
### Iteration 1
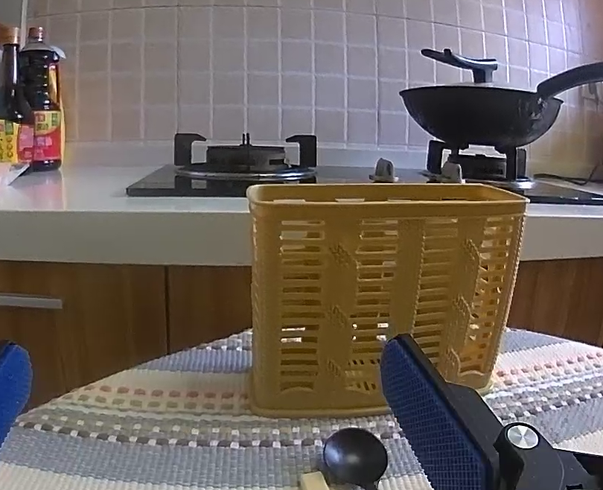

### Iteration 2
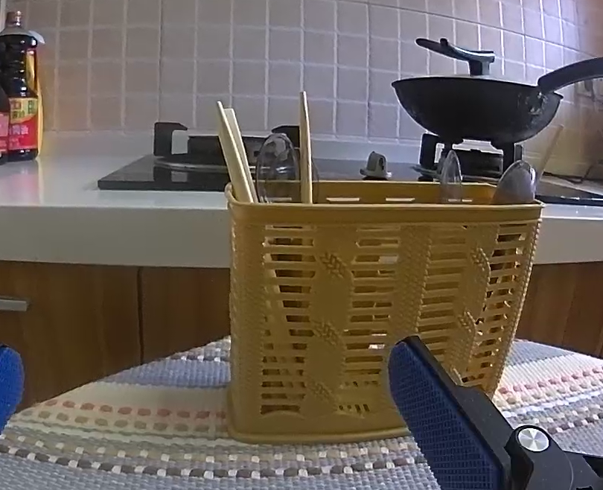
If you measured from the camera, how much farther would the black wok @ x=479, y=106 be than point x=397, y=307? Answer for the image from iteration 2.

The black wok @ x=479, y=106 sits 15.3 inches further back.

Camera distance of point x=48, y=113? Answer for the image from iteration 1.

Roughly 29.0 inches.

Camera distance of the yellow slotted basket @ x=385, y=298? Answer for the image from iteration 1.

Close to 10.9 inches.

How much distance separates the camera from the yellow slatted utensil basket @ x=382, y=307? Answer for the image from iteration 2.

That's 9.4 inches.

